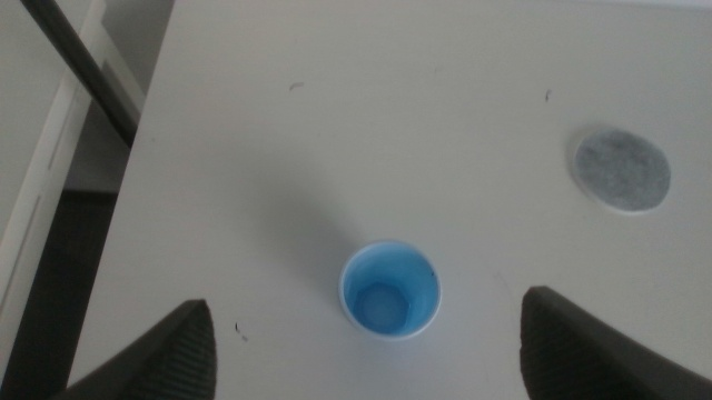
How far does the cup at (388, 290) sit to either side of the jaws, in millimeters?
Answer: right by 24 millimeters
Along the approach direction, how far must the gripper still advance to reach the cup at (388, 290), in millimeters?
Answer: 263 millimeters
